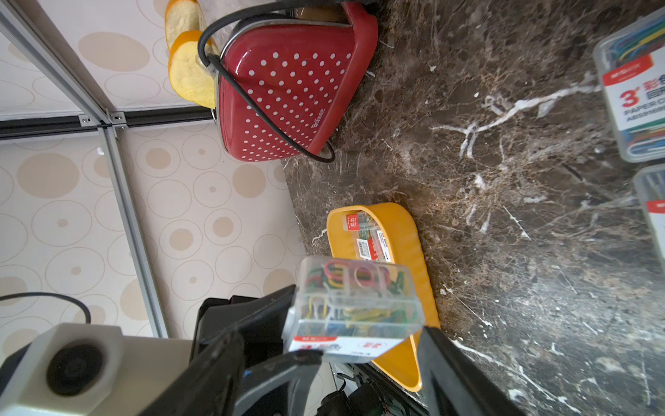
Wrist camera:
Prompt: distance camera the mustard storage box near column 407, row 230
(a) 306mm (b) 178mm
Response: (a) 306mm

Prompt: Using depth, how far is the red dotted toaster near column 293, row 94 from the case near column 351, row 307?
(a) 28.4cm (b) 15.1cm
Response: (a) 28.4cm

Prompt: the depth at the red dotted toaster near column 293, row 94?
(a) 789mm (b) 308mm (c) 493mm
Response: (b) 308mm

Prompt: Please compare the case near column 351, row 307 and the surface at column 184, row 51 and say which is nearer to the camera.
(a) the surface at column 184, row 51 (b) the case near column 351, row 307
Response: (b) the case near column 351, row 307

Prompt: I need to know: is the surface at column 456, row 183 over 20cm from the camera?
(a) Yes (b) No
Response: (a) Yes

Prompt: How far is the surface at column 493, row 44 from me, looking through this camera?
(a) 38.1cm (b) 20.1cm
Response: (b) 20.1cm

